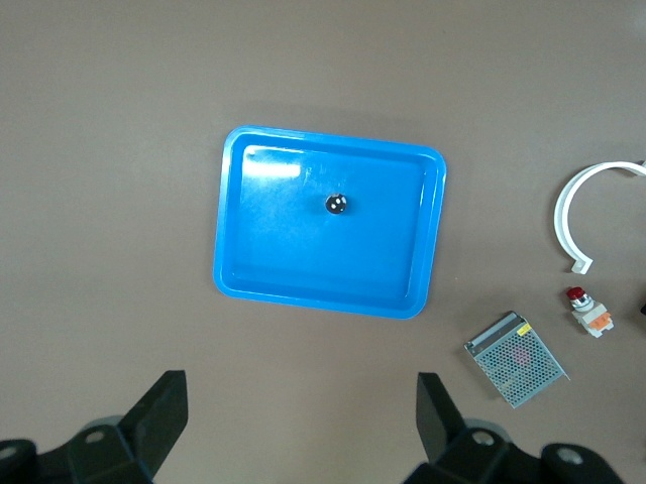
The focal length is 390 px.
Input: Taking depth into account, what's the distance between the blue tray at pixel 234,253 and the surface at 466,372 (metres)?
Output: 0.432 metres
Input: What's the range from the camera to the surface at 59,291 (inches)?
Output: 25.5 inches
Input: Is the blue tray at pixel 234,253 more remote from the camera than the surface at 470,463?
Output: yes
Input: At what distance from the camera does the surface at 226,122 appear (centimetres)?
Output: 60.7 centimetres
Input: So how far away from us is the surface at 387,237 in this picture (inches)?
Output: 24.6 inches
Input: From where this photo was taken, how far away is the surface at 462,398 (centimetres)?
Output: 65.8 centimetres
